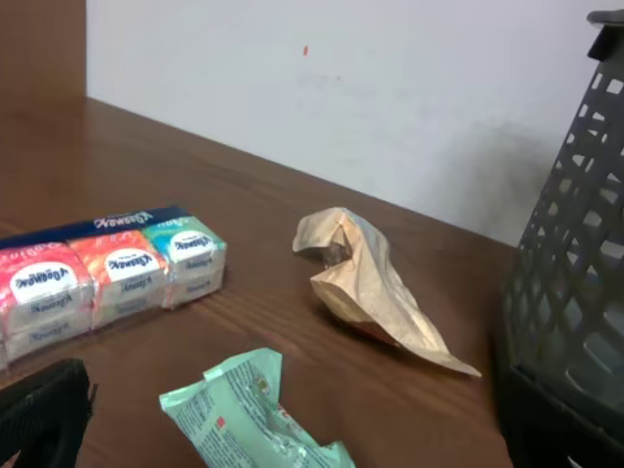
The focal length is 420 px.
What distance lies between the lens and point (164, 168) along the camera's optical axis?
54.6cm

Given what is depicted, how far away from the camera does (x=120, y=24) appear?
621 millimetres

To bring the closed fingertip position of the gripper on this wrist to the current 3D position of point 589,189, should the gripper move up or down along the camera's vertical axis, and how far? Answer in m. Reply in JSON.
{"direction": "up", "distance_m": 0.063}

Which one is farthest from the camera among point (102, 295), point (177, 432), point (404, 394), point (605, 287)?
point (404, 394)

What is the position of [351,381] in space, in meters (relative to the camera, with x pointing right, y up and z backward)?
(0.030, -0.113, -0.325)

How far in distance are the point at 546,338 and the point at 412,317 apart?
0.125m

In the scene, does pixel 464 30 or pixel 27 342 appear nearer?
pixel 27 342

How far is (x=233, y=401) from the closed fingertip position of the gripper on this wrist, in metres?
0.157

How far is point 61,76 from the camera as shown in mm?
627

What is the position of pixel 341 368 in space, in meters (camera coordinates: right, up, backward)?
(0.023, -0.106, -0.334)

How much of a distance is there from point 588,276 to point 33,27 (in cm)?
69.1

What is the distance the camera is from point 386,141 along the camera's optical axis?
1.944 ft

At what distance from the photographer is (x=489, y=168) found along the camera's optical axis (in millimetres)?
572

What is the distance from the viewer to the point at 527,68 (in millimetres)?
509

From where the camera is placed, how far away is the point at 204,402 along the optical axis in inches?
9.61

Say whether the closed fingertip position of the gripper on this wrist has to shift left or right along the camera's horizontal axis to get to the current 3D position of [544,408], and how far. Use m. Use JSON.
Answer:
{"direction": "right", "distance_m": 0.048}

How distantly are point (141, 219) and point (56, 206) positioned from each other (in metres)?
0.150

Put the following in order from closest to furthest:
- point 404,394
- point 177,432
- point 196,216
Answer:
point 177,432 → point 404,394 → point 196,216

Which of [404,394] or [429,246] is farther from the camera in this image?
[429,246]

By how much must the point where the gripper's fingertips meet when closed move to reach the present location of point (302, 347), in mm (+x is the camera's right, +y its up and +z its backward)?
(-3, -58, -247)

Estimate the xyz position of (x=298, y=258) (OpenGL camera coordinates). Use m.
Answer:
(-0.015, -0.026, -0.448)

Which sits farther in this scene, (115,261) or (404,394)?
(404,394)

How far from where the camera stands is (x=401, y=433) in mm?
297

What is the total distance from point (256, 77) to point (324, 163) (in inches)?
6.17

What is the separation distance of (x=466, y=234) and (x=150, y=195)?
0.426 m

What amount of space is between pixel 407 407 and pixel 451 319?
135 mm

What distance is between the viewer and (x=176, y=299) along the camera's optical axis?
331 mm
